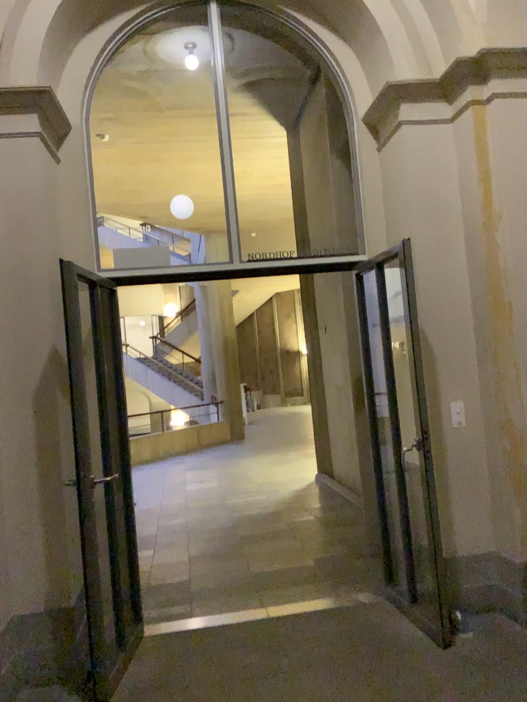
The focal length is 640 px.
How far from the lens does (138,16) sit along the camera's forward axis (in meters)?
4.08

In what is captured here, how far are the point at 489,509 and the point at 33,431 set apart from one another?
2.56m

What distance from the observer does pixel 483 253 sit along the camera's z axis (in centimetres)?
359

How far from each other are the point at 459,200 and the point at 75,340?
2.33m

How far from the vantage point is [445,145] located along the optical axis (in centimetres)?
372

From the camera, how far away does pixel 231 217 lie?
160 inches

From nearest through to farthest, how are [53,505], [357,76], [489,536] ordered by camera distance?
[53,505]
[489,536]
[357,76]

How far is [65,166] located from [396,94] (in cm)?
205

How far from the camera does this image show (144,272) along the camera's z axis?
13.2ft

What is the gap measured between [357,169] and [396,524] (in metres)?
2.47

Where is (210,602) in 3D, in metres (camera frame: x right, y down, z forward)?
(-0.34, 1.61, 4.15)

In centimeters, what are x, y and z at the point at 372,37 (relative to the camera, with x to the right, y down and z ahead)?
(67, -191, 385)

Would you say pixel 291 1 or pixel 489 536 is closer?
pixel 489 536

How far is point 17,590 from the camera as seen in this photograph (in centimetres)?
326

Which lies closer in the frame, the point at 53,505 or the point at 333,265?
the point at 53,505

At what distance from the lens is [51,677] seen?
3.28m

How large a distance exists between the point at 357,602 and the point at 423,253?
2.14m

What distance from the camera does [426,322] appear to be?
12.4ft

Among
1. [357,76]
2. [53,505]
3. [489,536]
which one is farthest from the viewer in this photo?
[357,76]

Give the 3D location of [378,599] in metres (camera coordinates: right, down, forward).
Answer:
(0.70, 1.51, 3.94)

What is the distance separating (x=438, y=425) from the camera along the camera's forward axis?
356 centimetres

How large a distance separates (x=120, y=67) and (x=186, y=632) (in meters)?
3.93
